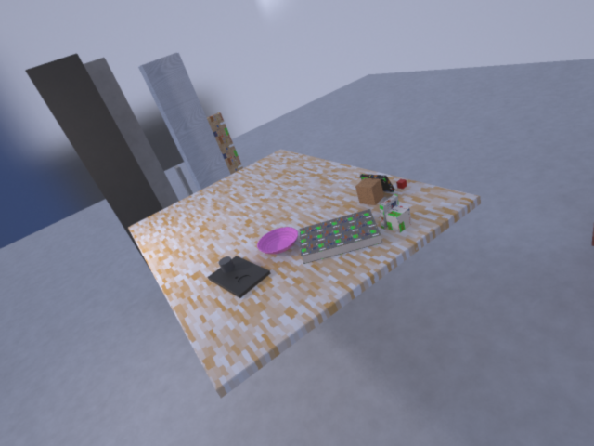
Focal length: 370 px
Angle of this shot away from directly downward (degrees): 62
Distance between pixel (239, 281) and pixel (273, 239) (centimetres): 20.6
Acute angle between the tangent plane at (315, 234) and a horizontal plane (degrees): 0
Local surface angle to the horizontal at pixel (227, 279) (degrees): 0
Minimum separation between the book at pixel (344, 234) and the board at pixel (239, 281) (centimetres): 10.1
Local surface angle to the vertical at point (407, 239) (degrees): 90
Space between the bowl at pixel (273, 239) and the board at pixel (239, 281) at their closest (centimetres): 4.4
